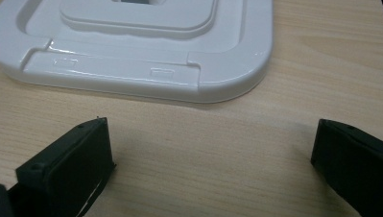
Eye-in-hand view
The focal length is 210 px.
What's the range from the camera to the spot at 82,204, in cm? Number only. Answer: 6.6
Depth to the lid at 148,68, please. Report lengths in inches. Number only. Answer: 4.3
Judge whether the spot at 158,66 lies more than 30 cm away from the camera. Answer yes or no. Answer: no
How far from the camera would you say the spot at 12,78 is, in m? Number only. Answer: 0.119
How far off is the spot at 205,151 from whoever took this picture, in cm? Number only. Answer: 9.9
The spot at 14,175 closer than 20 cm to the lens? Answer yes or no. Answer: yes
